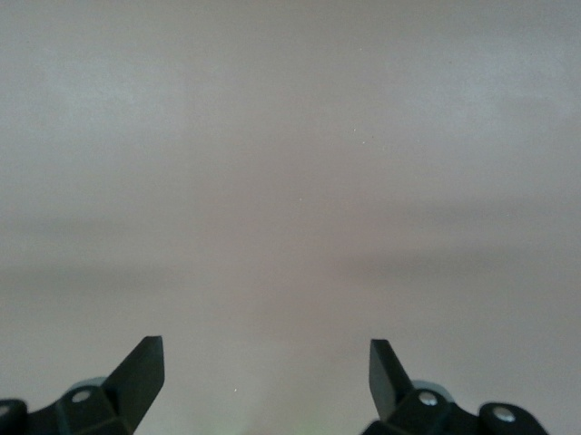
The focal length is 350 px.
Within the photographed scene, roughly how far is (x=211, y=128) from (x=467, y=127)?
383 mm

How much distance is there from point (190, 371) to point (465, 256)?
1.655 feet

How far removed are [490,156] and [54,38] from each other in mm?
657

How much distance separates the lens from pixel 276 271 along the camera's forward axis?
0.570m

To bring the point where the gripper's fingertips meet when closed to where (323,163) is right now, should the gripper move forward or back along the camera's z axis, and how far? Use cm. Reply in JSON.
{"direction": "forward", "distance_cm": 36.9}

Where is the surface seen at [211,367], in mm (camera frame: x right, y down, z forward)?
(-142, 259, 609)

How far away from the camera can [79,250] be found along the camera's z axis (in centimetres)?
55.8

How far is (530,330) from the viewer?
0.596 meters

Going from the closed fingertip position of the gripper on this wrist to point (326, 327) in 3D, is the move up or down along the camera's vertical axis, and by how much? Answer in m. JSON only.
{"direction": "down", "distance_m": 0.124}

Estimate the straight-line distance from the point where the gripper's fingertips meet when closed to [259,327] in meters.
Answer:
0.449

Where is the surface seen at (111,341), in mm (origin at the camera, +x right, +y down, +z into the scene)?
(-310, 209, 595)

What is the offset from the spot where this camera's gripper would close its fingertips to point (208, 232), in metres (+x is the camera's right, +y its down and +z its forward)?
(-0.122, -0.038, 0.391)

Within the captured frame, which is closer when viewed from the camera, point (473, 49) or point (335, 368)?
point (473, 49)

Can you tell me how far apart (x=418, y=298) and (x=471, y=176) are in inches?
8.42

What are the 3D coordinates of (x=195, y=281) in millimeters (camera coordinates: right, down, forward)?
(-158, 102, 573)

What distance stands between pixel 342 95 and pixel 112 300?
19.40 inches

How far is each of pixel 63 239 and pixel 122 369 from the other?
20.84 inches

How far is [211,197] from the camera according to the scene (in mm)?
542

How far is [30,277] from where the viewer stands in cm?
56.7

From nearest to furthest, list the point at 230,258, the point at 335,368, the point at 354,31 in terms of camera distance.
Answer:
1. the point at 354,31
2. the point at 230,258
3. the point at 335,368

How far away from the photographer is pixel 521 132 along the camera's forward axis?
20.67 inches

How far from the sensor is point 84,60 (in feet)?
1.623

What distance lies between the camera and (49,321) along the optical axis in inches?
23.03

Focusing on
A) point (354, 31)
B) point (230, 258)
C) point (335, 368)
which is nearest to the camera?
point (354, 31)

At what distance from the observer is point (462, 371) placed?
0.611m

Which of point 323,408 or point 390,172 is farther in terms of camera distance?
point 323,408

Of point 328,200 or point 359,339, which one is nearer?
point 328,200
